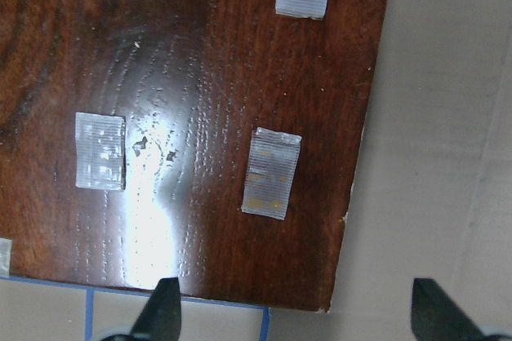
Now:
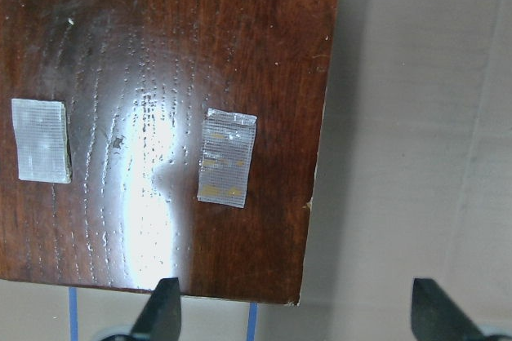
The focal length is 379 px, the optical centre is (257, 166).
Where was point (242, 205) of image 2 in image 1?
[282, 218]
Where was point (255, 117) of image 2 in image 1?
[300, 137]
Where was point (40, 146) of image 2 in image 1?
[99, 157]
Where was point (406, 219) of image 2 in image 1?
[416, 234]
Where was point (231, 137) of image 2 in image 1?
[277, 154]
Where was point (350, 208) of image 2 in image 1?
[364, 222]
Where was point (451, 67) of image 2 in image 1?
[464, 93]
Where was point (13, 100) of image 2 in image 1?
[77, 114]
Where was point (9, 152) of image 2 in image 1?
[68, 160]
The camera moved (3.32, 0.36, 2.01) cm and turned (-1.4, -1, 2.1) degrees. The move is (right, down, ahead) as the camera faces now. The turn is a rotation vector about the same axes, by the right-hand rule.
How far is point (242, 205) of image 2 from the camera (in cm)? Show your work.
In image 1: (282, 218)
Lens distortion: small
Without the rotation = (282, 218) rotated by (1.4, 1, -2.1) degrees = (290, 208)
Parallax in x = 290 - 242 = 48 px
Pixels from centre = 290 - 257 = 33 px
Depth = (focal length * move right - pixels from centre * move ahead) / parallax = (379 * 3.32 - 33 * 2.01) / 48 = (1258.28 - 66.33) / 48 = 1191.95 / 48 = 24.8 cm
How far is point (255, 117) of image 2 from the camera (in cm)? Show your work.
In image 1: (300, 137)
Lens distortion: small
Without the rotation = (300, 137) rotated by (1.4, 1, -2.1) degrees = (306, 126)
Parallax in x = 306 - 255 = 51 px
Pixels from centre = 306 - 257 = 49 px
Depth = (focal length * move right - pixels from centre * move ahead) / parallax = (379 * 3.32 - 49 * 2.01) / 51 = (1258.28 - 98.49) / 51 = 1159.79 / 51 = 22.7 cm
